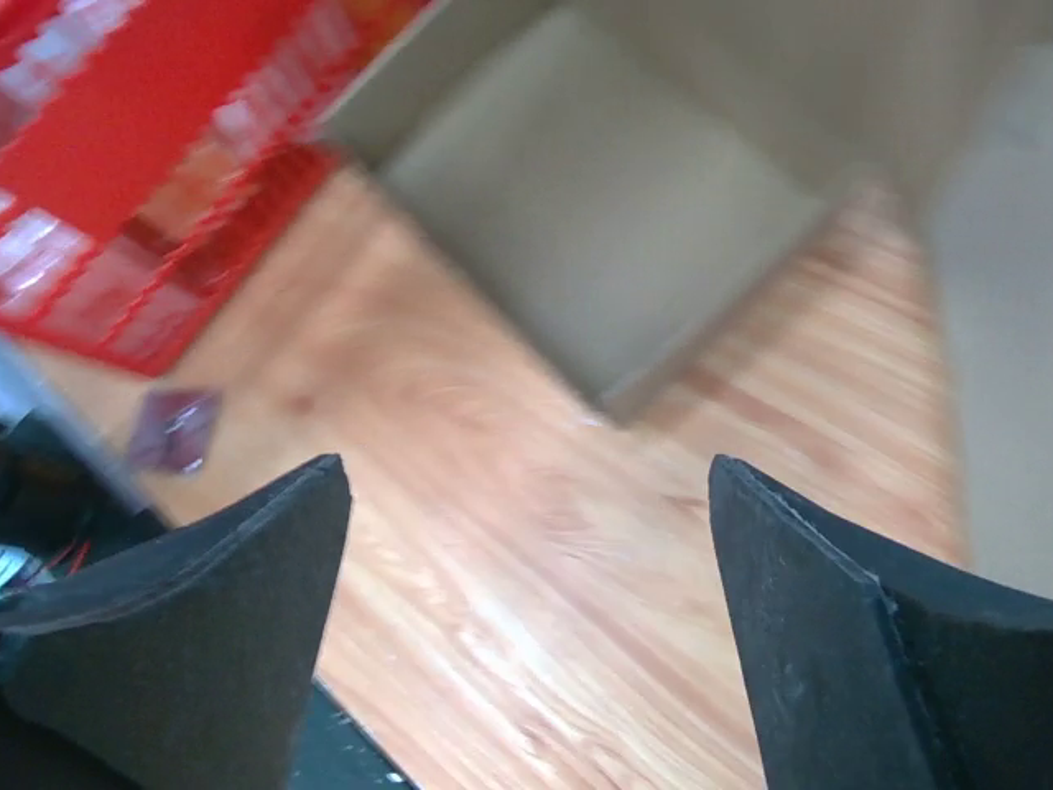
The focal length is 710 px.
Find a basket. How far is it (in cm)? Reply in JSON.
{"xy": [84, 160], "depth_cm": 39.9}
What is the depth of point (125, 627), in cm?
6.8
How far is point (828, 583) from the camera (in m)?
0.088
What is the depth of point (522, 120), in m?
0.488
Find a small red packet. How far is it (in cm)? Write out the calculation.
Location: (176, 420)
Edge pixels: (161, 470), (185, 390)
Apparent size = √((185 − 161)² + (470 − 390)²) = 84 px
Real size ≈ 5.7 cm
Distance = focal length × real size / apparent size = 710 × 5.7 / 84 = 48.2 cm
